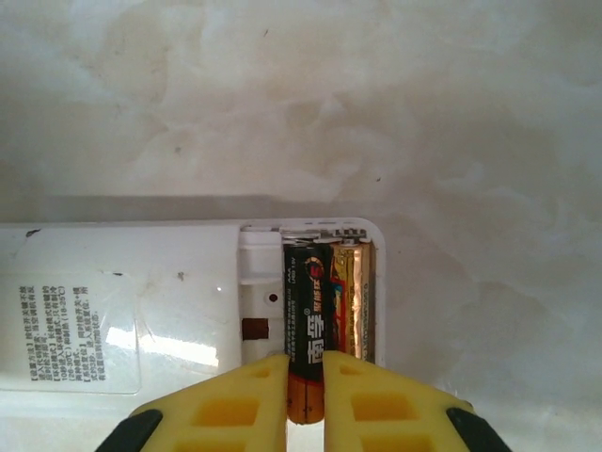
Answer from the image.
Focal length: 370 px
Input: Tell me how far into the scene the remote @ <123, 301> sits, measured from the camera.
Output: 3.6 in, roughly.
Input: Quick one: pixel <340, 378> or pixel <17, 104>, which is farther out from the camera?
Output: The more distant is pixel <17, 104>.
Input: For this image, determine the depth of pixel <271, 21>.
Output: It's about 3.8 in away.
